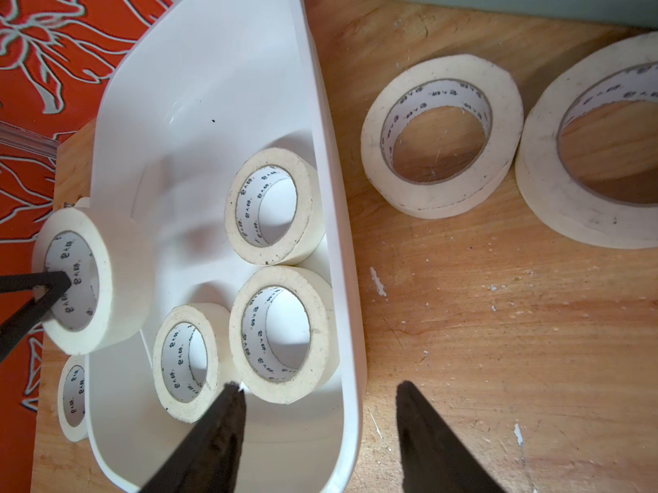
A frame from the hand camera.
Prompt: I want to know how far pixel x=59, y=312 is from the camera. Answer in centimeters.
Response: 23.6 cm

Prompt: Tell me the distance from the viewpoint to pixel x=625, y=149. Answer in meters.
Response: 0.197 m

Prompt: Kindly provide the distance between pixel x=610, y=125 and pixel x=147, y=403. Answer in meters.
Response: 0.510 m

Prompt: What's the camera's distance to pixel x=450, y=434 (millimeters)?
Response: 72 mm

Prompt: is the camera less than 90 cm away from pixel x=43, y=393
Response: yes

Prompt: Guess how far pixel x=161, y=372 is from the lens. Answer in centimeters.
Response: 32.3 cm

